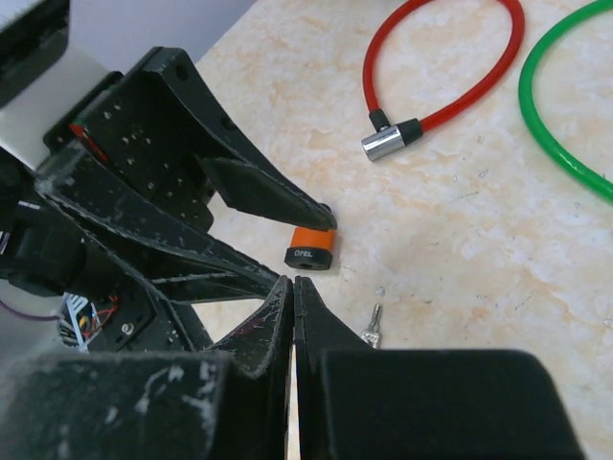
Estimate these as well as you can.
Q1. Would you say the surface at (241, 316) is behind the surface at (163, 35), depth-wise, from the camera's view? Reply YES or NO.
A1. NO

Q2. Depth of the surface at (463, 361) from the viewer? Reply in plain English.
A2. Roughly 0.034 m.

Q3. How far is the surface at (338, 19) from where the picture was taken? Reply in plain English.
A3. About 0.522 m from the camera.

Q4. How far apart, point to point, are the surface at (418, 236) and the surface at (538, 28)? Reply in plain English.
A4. Roughly 0.255 m.

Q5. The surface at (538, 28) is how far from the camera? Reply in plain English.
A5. It's 0.383 m away.

